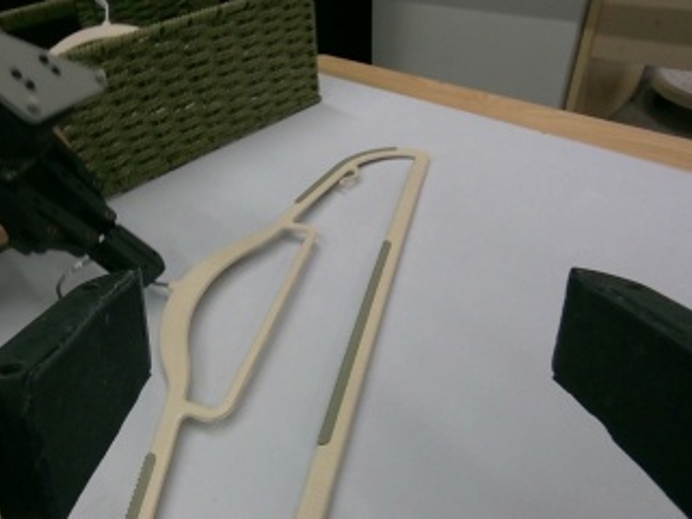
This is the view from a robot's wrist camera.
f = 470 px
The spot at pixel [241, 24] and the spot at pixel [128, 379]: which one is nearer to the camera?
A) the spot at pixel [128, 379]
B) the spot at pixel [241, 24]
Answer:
A) the spot at pixel [128, 379]
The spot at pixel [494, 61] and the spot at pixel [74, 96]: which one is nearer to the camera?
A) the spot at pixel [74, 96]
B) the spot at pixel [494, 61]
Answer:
A) the spot at pixel [74, 96]
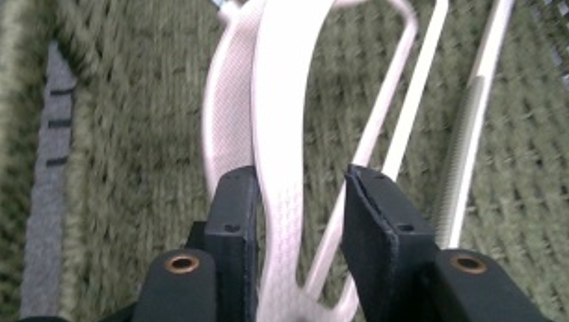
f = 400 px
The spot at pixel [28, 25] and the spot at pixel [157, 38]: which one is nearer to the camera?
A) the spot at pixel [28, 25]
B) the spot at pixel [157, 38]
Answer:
A) the spot at pixel [28, 25]
